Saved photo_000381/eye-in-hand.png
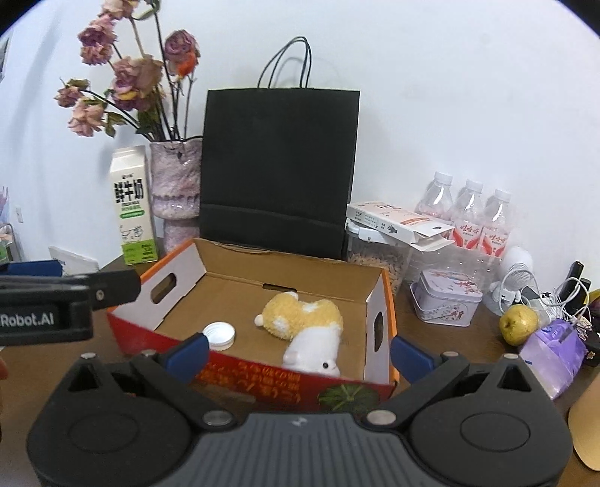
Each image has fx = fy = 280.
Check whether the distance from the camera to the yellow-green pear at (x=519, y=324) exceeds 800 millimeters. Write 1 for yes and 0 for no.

0

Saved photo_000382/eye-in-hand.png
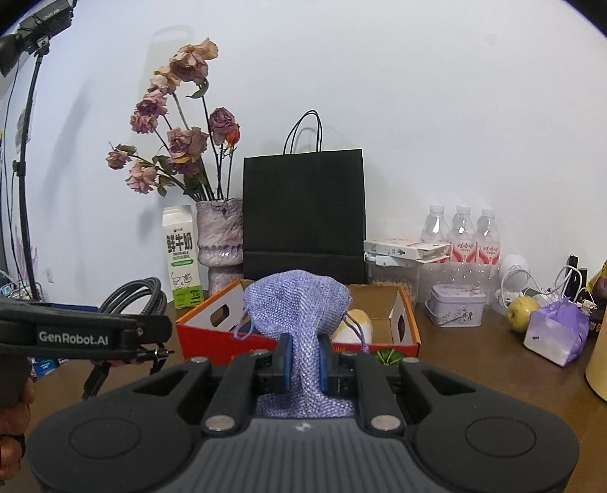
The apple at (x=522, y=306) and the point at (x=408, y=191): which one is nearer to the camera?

apple at (x=522, y=306)

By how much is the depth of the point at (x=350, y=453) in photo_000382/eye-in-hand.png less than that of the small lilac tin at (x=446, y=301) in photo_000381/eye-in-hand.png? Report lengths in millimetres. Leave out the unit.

346

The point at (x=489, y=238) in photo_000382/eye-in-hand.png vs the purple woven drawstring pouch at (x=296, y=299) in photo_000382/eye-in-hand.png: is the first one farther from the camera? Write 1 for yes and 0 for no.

1

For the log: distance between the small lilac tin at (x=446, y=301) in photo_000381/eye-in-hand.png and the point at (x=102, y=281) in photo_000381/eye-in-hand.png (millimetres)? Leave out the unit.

431

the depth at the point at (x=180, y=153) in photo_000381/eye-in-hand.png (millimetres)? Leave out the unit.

406

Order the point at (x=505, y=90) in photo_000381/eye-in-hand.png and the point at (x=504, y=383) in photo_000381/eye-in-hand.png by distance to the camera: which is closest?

point at (x=504, y=383) in photo_000381/eye-in-hand.png

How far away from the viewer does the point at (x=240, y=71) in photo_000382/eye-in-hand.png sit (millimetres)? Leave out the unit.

590

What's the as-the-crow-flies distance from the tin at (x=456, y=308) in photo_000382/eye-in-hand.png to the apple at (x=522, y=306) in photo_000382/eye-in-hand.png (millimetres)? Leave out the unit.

136

